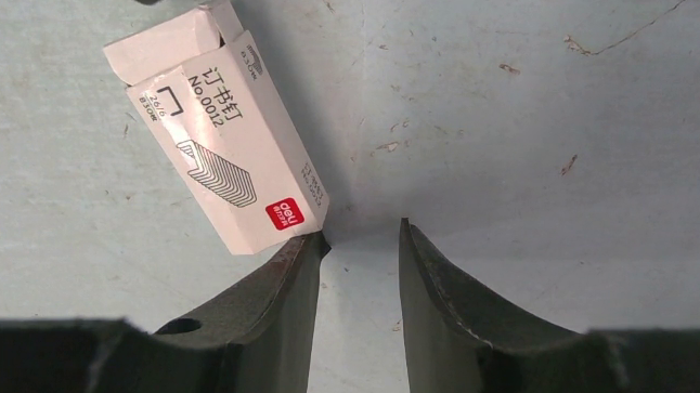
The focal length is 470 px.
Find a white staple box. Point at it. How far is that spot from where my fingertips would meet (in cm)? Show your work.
Where the fingertips would meet: at (357, 230), depth ≈ 14.9 cm
White staple box: at (215, 125), depth ≈ 11.2 cm
Forward = object depth - fingertip depth = 11.2 - 14.9 = -3.7 cm
Right of the fingertips ≈ -3.4 cm
Down from the fingertips ≈ -3.0 cm
Straight-line distance = √(forward² + right² + down²) = √((-3.7)² + (-3.4)² + (-3.0)²) = 5.9 cm
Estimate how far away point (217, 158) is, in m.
0.117
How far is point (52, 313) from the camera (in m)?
0.166
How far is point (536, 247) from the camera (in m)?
0.156
